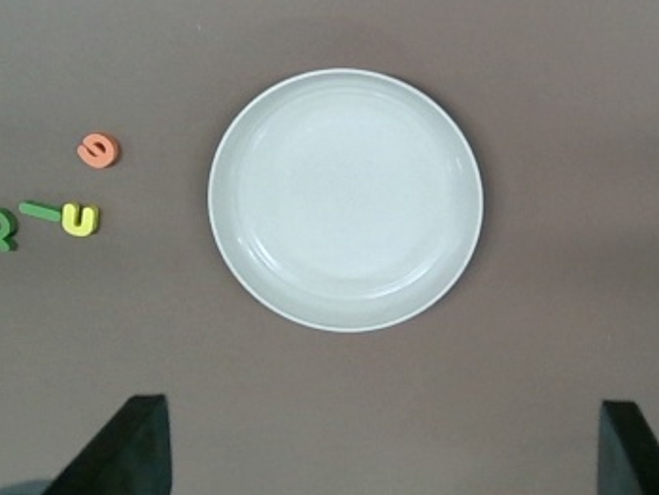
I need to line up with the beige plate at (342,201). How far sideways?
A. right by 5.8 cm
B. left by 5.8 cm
B.
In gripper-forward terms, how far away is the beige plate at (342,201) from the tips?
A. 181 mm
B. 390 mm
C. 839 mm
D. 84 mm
B.
